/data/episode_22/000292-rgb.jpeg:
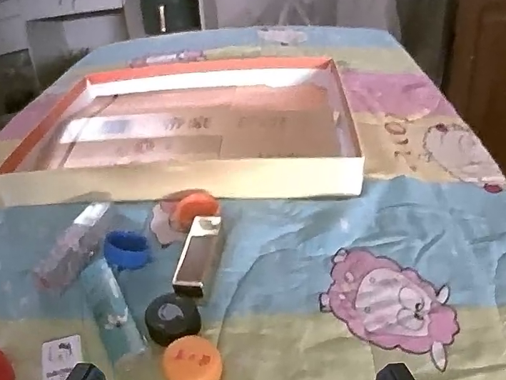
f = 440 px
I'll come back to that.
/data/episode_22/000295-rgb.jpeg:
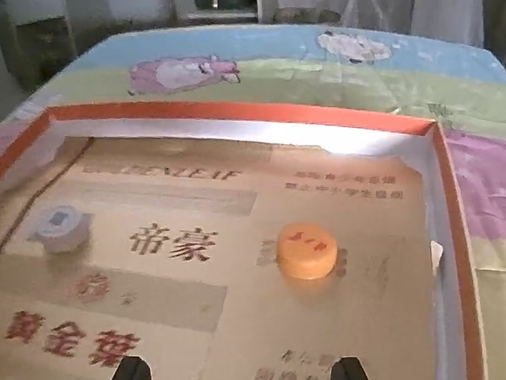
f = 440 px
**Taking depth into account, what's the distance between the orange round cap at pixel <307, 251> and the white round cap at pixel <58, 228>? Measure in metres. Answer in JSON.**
{"value_m": 0.139}

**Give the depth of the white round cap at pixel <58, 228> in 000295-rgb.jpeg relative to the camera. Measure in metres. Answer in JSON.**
{"value_m": 0.236}

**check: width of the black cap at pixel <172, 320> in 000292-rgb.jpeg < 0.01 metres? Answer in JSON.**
{"value": false}

